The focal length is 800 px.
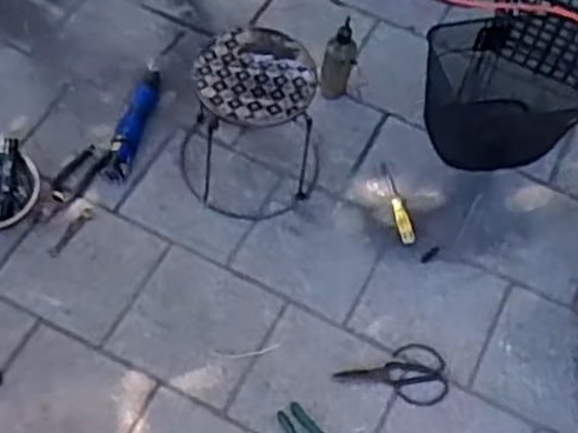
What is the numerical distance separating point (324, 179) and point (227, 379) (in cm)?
46.4

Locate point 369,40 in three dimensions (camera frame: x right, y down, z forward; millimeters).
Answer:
(182, -400, 1822)

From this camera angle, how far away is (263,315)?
148.3cm

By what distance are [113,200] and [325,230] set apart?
42.0 centimetres

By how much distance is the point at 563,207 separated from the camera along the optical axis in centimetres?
163.5

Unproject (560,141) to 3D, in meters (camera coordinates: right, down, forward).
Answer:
(0.571, -0.157, 1.686)

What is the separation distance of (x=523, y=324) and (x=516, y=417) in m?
0.181

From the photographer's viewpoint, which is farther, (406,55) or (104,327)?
(406,55)

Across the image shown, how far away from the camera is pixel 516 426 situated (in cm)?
140.7

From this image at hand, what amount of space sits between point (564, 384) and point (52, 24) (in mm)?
1291

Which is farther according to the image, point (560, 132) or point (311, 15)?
point (311, 15)

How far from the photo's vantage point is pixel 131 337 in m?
1.440

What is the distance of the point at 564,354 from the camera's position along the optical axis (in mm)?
1490

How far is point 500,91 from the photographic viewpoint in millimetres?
1706

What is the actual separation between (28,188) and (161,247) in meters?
0.283

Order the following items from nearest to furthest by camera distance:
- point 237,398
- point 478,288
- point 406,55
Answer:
1. point 237,398
2. point 478,288
3. point 406,55

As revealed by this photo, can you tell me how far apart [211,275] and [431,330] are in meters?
0.424

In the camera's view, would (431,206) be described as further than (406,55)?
No

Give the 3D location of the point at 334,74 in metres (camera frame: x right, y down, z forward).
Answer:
(0.095, -0.294, 1.663)

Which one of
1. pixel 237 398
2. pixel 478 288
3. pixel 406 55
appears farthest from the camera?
pixel 406 55

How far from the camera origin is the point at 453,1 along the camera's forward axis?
1.826 meters

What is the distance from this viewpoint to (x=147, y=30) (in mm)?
1780

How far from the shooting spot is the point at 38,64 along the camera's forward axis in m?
1.709
